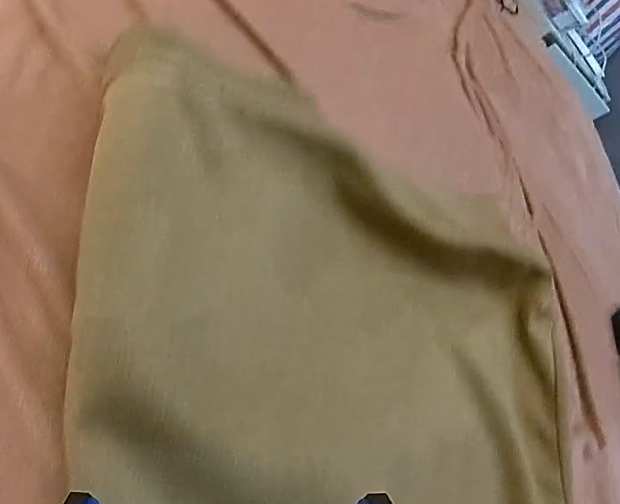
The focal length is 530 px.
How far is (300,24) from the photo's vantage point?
31.8cm

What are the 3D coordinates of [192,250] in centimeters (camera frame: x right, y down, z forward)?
(-3.9, -0.1, 17.7)

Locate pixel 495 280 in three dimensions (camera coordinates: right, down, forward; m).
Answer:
(0.100, 0.012, 0.276)

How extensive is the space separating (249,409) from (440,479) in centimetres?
9.8

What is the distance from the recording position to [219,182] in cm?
19.8

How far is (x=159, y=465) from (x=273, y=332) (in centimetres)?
6.4

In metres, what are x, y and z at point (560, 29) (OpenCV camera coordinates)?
(0.752, -0.684, 1.364)

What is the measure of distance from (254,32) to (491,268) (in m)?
0.18

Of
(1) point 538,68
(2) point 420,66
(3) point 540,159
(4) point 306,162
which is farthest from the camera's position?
(1) point 538,68

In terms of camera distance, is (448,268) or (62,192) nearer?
(62,192)

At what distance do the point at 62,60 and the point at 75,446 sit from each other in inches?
5.88

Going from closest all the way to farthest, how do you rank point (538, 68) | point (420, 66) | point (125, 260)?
point (125, 260) → point (420, 66) → point (538, 68)

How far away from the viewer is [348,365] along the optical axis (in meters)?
0.20

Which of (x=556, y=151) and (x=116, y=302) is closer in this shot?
(x=116, y=302)

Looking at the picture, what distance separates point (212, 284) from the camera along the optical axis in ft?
0.58

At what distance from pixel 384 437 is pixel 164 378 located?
9.5 centimetres

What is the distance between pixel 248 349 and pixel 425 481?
0.10 meters

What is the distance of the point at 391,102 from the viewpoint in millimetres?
342

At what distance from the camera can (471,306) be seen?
269mm

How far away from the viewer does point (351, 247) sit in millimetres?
236

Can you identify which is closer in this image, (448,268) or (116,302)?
(116,302)

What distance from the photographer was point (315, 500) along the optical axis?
6.60 inches

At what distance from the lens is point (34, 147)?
16.3 cm
